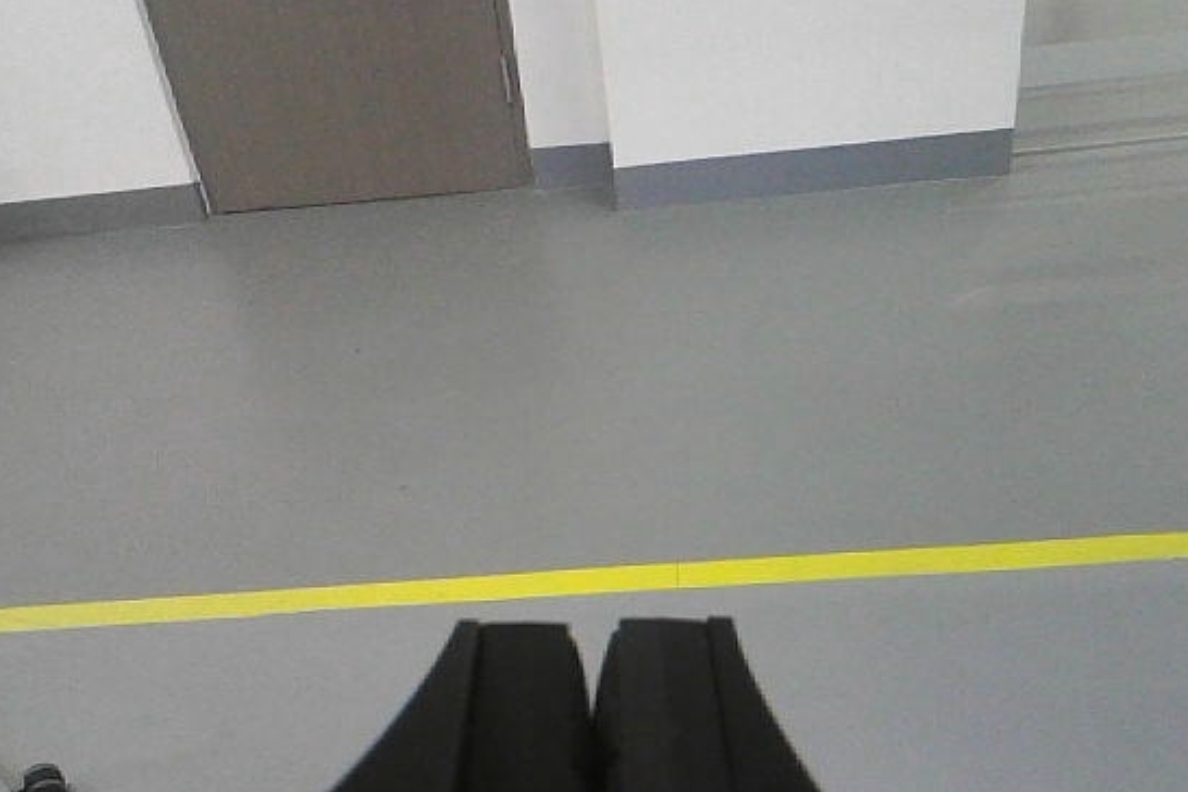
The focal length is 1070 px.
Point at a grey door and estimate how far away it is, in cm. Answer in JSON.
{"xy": [327, 66], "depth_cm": 282.4}
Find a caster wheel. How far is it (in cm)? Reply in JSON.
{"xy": [40, 786], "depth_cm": 124.6}
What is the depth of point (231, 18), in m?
2.762
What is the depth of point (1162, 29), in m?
2.547
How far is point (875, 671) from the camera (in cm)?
129.5
